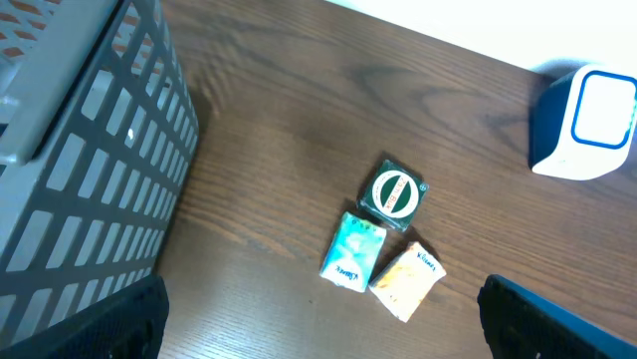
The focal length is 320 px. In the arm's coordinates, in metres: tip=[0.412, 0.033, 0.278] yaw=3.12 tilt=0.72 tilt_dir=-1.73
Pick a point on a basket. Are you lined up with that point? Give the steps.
Basket: at (69, 180)
Spot straight below the gripper: (287, 272)
Error right in the picture ~ -0.112 m
Error up in the picture ~ 0.045 m
Picture right, in the arm's axes = (cos(yaw), sin(yaw)) = (cos(3.12), sin(3.12)) = (-1.000, 0.022)
Picture up, in the arm's axes = (-sin(yaw), cos(yaw)) = (-0.022, -1.000)
Move = error right * picture right + error up * picture up = -0.112 * (-1.000, 0.022) + 0.045 * (-0.022, -1.000) = (0.111, -0.047) m
Goal = tip + move = (0.412, 0.033) + (0.111, -0.047) = (0.523, -0.014) m
Length of the move = sqrt(0.111**2 + (-0.047)**2) = 0.121 m
Lined up (within 0.02 m)? 0.121 >= 0.02, so no
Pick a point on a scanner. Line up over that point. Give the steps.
Scanner: at (587, 125)
Spot straight below the gripper: (287, 272)
Error right in the picture ~ 0.338 m
Error up in the picture ~ 0.168 m
Picture right, in the arm's axes = (cos(yaw), sin(yaw)) = (cos(3.12), sin(3.12)) = (-1.000, 0.022)
Picture up, in the arm's axes = (-sin(yaw), cos(yaw)) = (-0.022, -1.000)
Move = error right * picture right + error up * picture up = 0.338 * (-1.000, 0.022) + 0.168 * (-0.022, -1.000) = (-0.342, -0.161) m
Goal = tip + move = (0.412, 0.033) + (-0.342, -0.161) = (0.070, -0.128) m
Length of the move = sqrt((-0.342)**2 + (-0.161)**2) = 0.378 m
Lined up before moving (within 0.02 m)? 0.378 >= 0.02, so no
